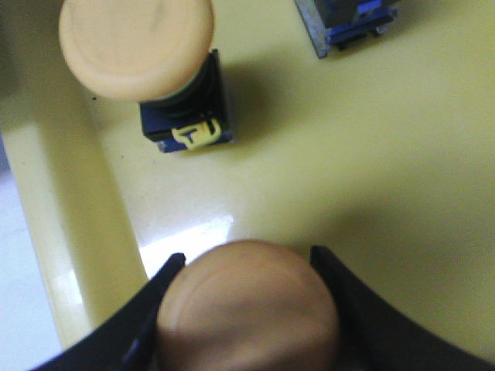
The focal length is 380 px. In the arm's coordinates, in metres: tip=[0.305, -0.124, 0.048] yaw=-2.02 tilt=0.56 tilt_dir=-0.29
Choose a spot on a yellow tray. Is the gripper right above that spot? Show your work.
Yellow tray: pixel (361, 156)
Going straight down, the gripper lands at: (254, 281)
Error right in the image ≈ 0.042 m
Error up in the image ≈ 0.047 m
Image right, in the arm's axes = (cos(yaw), sin(yaw)) = (cos(-2.02), sin(-2.02)) = (-0.434, -0.901)
Image up, in the arm's axes = (-sin(yaw), cos(yaw)) = (0.901, -0.434)
Move = error right × image right + error up × image up = 0.042 × (-0.434, -0.901) + 0.047 × (0.901, -0.434) = (0.024, -0.058) m
New position = tip + move = (0.305, -0.124) + (0.024, -0.058) = (0.329, -0.182) m
Distance to move = √(0.024² + (-0.058)²) = 0.063 m
Lined up (within 0.02 m)? 0.063 ≥ 0.02, so no
